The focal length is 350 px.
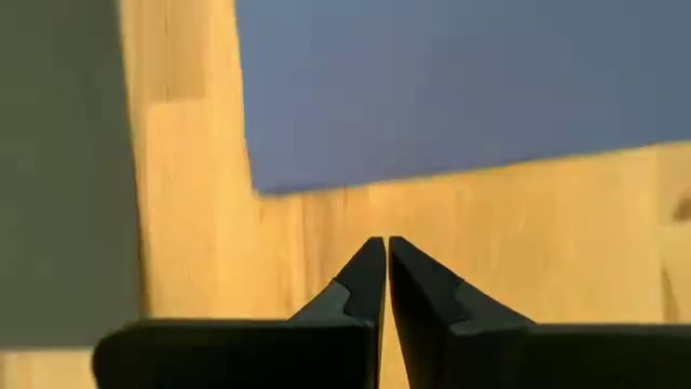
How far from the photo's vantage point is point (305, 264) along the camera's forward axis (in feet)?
0.617

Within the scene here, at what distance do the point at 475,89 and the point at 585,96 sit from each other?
0.050m

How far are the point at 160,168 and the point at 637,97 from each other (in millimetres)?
249

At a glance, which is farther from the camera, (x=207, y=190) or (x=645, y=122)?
(x=207, y=190)

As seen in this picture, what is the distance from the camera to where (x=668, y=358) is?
36 millimetres

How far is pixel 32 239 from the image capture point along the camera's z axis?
0.218 metres

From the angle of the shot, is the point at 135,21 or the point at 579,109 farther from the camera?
the point at 135,21

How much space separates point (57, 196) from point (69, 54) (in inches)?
3.45

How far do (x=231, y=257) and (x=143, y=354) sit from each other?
16.8cm

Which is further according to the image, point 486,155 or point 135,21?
point 135,21

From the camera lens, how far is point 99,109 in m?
0.210

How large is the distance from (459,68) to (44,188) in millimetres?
256

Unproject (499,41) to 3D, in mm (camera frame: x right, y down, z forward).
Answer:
(74, -77, 170)

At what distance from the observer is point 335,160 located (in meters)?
0.185

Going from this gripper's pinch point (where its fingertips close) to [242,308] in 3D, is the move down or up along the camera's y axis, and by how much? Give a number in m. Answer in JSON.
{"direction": "down", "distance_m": 0.042}

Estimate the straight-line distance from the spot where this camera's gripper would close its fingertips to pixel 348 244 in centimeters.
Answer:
7.5

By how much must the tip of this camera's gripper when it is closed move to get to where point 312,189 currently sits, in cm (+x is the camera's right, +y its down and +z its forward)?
(-2.9, -2.4, 7.8)

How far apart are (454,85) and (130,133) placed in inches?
7.33

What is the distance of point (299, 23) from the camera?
188 mm

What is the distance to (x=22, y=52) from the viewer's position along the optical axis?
0.220 m

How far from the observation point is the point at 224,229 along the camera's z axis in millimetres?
196

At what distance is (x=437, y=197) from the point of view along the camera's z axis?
0.176 meters

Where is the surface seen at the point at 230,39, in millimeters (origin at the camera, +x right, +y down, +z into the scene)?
(-66, -89, 195)

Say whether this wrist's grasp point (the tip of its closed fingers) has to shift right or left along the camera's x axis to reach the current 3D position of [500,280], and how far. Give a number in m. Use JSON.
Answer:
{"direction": "right", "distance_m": 0.064}

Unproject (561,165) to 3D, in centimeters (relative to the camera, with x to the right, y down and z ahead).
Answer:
(10.2, -1.6, 16.6)
